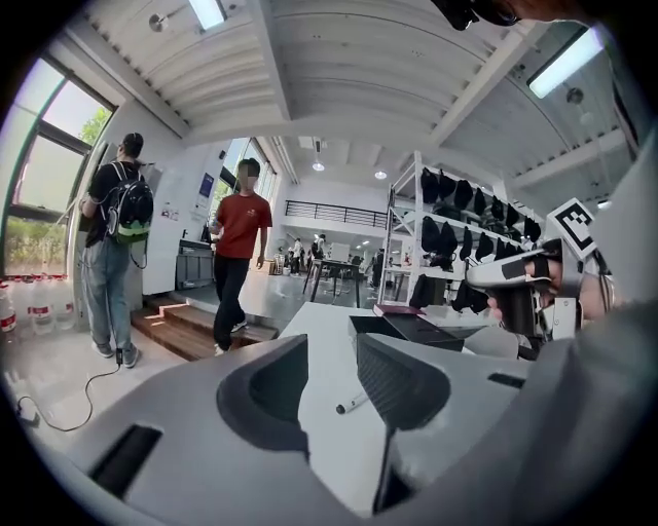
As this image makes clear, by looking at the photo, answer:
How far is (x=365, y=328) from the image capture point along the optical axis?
1.650 feet

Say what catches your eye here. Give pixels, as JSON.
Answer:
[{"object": "pen", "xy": [352, 404]}]

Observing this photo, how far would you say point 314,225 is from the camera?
17.358ft

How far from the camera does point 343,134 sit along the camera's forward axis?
5.132 feet

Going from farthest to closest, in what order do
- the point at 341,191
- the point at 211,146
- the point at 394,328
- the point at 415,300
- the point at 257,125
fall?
the point at 341,191 > the point at 211,146 > the point at 257,125 > the point at 415,300 > the point at 394,328

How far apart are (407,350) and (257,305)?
2202 millimetres

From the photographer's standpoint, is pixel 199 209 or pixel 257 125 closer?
pixel 257 125

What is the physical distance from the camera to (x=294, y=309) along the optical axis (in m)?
2.009

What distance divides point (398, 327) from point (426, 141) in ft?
7.568

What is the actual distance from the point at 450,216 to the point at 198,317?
108.98 inches

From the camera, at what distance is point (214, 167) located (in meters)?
2.413

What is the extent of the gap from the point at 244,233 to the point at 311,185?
475.5 centimetres

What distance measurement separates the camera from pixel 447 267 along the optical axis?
1.032m

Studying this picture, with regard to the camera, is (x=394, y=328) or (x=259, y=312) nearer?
(x=394, y=328)

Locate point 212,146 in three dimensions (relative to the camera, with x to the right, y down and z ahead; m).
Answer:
(-2.329, -2.223, 2.161)

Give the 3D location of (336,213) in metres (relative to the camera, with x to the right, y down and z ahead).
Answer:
(0.184, -1.667, 5.379)

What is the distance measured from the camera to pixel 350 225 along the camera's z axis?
5.387 metres

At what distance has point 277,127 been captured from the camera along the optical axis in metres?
1.558
